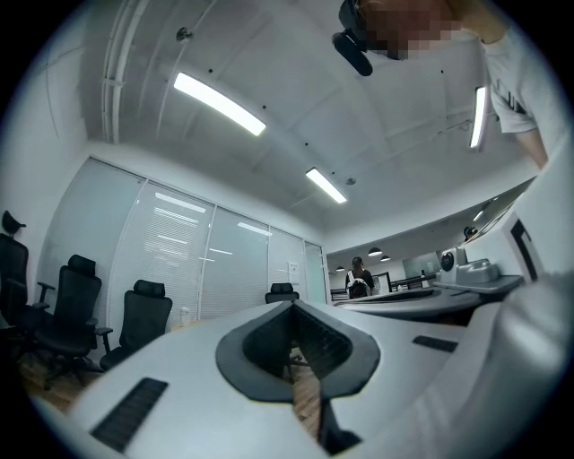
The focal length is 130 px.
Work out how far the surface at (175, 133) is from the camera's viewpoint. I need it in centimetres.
Close to 171.8 cm.

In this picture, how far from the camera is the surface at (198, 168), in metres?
I'd estimate 1.952 m.

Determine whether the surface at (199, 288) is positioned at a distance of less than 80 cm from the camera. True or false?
False

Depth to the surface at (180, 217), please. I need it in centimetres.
Its depth is about 156.9 cm.

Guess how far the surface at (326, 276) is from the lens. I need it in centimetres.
About 355.2 cm.

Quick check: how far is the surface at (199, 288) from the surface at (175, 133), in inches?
Approximately 106.0 in.

